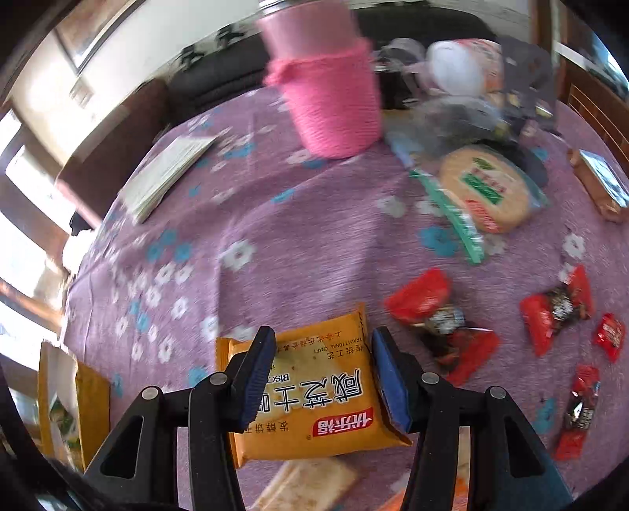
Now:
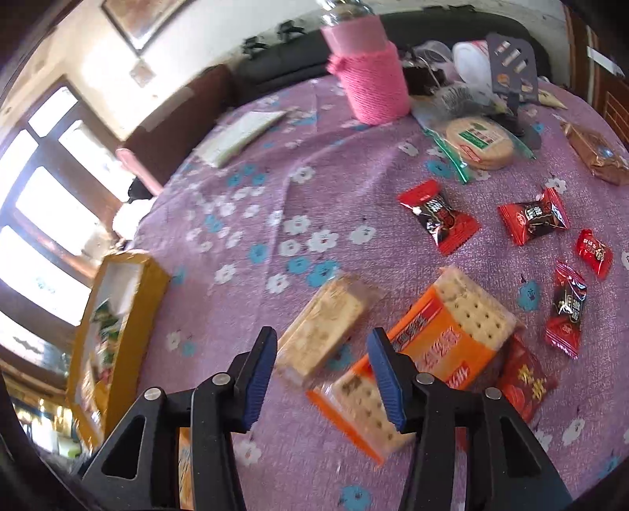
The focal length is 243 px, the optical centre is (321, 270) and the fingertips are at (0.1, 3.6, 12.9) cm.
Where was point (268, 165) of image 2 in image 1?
[192, 231]
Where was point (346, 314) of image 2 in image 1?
[335, 484]
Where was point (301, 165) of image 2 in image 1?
[235, 236]
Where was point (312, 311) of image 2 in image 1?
[289, 478]
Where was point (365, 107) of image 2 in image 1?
[321, 134]
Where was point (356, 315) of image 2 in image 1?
[347, 484]
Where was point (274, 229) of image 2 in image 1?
[211, 348]
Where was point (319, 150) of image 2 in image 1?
[258, 207]
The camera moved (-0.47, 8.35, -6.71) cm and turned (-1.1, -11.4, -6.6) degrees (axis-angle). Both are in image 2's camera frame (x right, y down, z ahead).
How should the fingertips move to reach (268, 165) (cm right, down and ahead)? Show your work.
Match in image 1: (192, 231)
Lens distortion: too large to triangulate
Depth ≈ 28.9 cm
Right of the camera ≈ -6.9 cm
Down from the camera ≈ -13.7 cm
Offset = (right, down, depth) - fingertips = (-6.9, -13.7, 28.9) - (0.1, 3.6, 12.9) = (-7.0, -17.3, 16.0) cm
If I closed now, would that point be between the fingertips? no
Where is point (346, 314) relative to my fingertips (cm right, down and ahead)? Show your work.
Match in image 1: (335, 484)
Lens distortion: too large to triangulate
Depth ≈ 15.8 cm
Right of the camera = (x - centre x) · depth / focal length = (346 - 321) · 15.8 / 243 = 1.6 cm
Down from the camera = (y - centre y) · depth / focal length = (314 - 270) · 15.8 / 243 = 2.9 cm
Offset = (right, down, depth) - fingertips = (1.6, 2.9, 15.8) - (0.1, 3.6, 12.9) = (1.5, -0.7, 2.9) cm
If I closed now, would that point be between the fingertips? no
